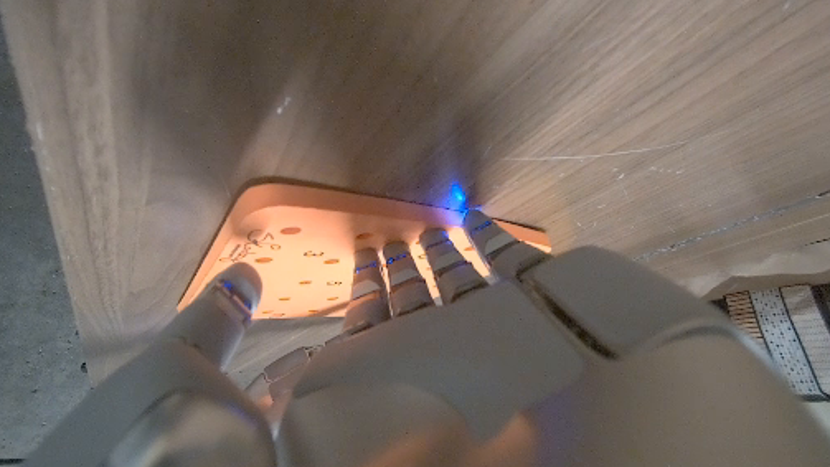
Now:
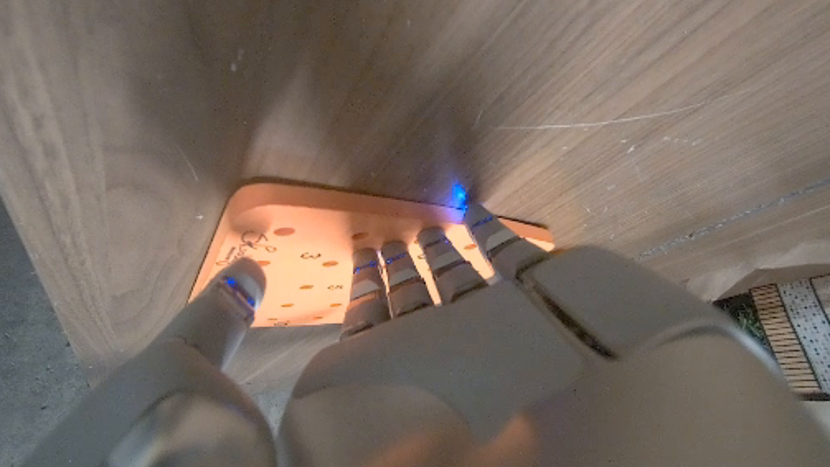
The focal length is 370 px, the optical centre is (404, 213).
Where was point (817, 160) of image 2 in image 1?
[786, 187]
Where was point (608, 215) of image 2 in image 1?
[596, 229]
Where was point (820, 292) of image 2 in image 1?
[788, 301]
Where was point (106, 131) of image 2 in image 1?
[156, 157]
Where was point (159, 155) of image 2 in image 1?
[199, 177]
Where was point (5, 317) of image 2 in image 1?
out of view
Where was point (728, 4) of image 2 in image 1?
[710, 68]
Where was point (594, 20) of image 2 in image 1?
[595, 79]
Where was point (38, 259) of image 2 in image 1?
[69, 260]
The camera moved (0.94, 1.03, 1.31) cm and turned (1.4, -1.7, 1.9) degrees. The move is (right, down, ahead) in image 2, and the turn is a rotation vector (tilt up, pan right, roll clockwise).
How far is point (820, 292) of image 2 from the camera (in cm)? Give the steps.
In image 1: (788, 301)
Lens distortion: small
With the camera's turn undone = (788, 301) rotated by (-1.4, 1.7, -1.9) degrees = (817, 300)
Shift in y = 300 - 292 = 8 px, too small to triangulate
Estimated depth ≈ 52.4 cm
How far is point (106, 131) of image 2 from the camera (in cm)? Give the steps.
In image 1: (156, 157)
Lens distortion: small
With the camera's turn undone = (156, 157) rotated by (-1.4, 1.7, -1.9) degrees = (171, 175)
Shift in x = 171 - 106 = 65 px
Pixels from centre = 171 - 404 = -233 px
Depth = (focal length × move right - pixels from centre × move ahead) / shift = (370 × 0.94 - (-233) × 1.31) / 65 = (347.8 - (-305.23)) / 65 = 653.03 / 65 = 10.0 cm
